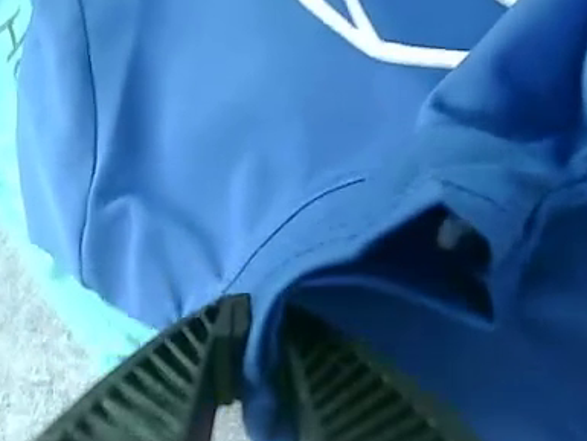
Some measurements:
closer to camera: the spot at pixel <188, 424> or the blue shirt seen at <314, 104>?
Looks like the spot at pixel <188, 424>.
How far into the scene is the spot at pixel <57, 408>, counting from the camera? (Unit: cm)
Depth: 28.8 centimeters.
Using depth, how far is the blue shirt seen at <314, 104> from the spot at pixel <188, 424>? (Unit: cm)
They're about 11.0 centimeters apart.
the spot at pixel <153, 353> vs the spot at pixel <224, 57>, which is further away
Looks like the spot at pixel <224, 57>.
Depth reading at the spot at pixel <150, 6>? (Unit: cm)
Close to 20.5 centimeters.
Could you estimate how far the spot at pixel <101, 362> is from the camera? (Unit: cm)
I'd say 27.5 centimeters.
